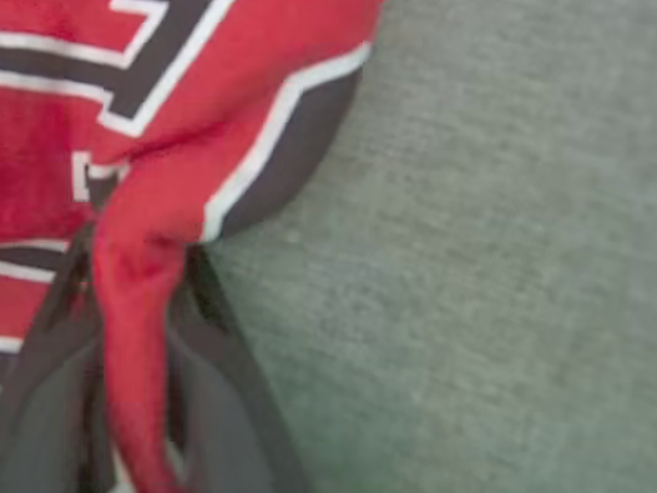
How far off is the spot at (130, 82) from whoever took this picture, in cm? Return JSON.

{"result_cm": 8.4}

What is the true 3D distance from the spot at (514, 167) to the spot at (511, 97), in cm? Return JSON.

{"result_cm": 1.0}

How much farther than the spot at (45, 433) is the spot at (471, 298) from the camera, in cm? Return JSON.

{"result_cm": 3.4}

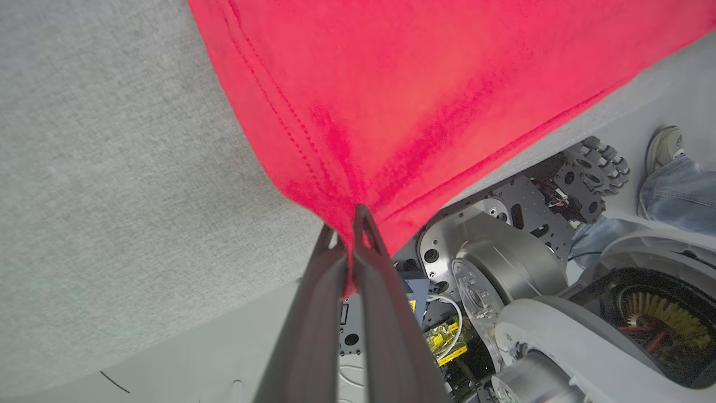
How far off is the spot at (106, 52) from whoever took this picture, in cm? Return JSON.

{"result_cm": 11.9}

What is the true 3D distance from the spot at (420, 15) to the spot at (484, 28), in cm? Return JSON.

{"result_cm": 4.0}

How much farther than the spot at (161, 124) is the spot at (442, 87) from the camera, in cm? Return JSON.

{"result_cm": 2.4}

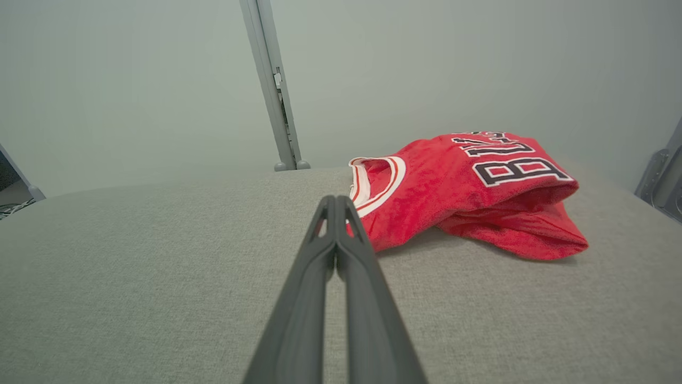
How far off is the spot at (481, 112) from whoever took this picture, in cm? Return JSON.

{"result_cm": 66.2}

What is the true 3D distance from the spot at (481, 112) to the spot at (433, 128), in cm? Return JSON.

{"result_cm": 12.1}

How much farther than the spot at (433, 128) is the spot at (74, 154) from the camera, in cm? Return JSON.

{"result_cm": 14.4}

